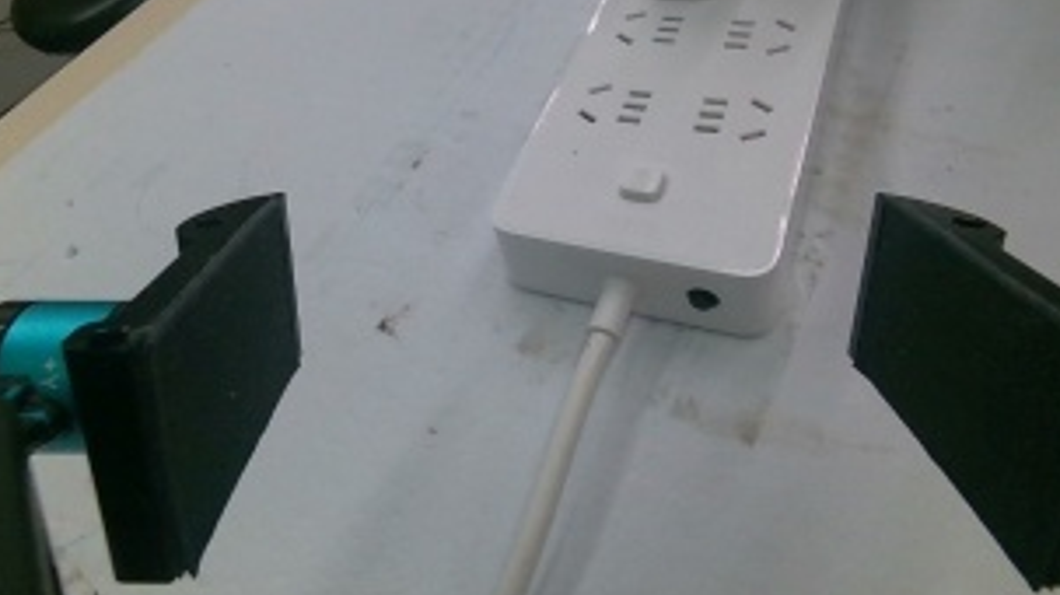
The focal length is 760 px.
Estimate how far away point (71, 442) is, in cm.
7.6
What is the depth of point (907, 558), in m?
0.177
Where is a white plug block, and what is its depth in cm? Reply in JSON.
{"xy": [652, 183], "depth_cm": 22.7}
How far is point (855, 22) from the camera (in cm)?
30.0
